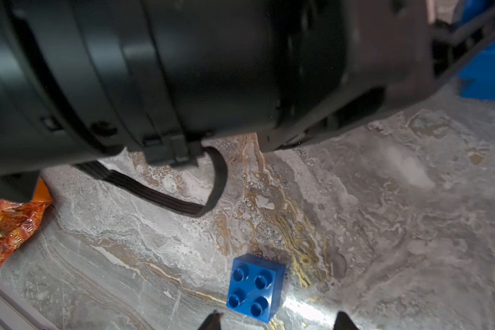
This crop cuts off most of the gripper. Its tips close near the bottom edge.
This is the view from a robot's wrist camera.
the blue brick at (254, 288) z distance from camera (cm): 14
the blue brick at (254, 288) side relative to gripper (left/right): left
